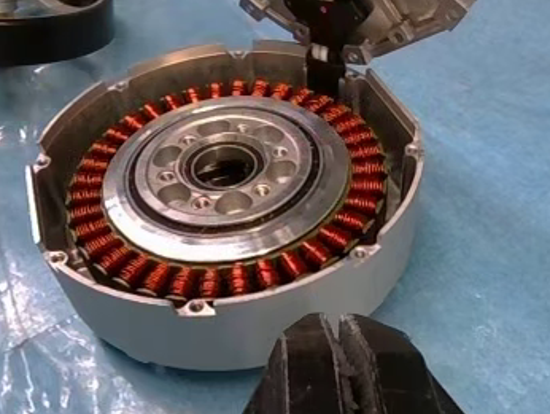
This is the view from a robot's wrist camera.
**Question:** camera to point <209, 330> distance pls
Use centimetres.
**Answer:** Approximately 12.6 cm.

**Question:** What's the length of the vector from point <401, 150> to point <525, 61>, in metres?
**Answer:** Approximately 0.097 m.

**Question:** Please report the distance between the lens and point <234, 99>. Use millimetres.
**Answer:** Approximately 174 mm.

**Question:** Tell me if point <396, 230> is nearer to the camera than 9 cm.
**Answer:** No.

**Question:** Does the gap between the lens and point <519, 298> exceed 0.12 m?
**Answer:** Yes.

